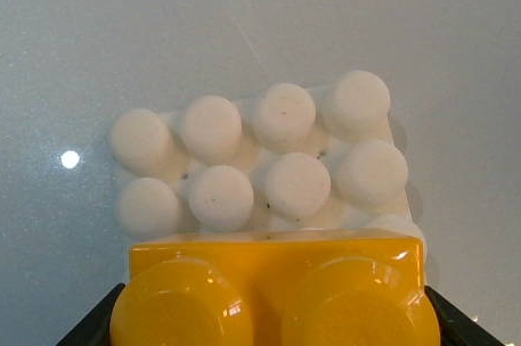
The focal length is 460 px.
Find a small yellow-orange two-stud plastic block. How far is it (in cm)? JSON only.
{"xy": [324, 312], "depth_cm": 7.5}
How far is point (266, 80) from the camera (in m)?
0.215
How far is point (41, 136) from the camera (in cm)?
21.9
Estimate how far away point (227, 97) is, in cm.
21.5
